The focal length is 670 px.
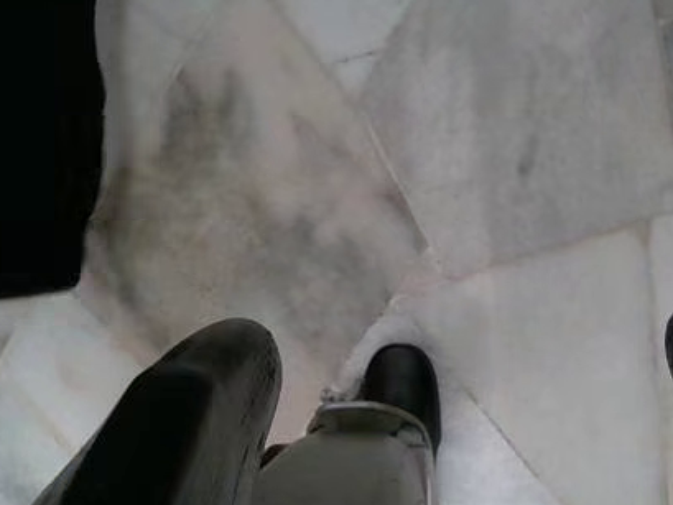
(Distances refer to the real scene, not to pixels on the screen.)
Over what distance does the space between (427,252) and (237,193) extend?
19.1cm

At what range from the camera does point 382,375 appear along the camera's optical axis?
1.908ft

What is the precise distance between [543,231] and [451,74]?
0.168 m

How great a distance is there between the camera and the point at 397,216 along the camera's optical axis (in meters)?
0.624

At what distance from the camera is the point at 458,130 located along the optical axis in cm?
61.9

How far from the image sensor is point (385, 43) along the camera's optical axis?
635mm

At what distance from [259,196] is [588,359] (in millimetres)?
344

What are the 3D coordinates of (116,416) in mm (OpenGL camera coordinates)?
(-23, -18, -71)

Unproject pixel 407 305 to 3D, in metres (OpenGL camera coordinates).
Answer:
(0.067, -0.050, -0.619)

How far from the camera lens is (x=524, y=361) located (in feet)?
1.963

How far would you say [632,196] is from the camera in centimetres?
58.9

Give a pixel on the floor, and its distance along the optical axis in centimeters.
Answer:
(535, 102), 60.8 centimeters

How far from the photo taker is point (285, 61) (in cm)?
65.1

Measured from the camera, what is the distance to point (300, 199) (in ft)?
2.104

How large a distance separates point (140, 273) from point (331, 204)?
0.664 ft
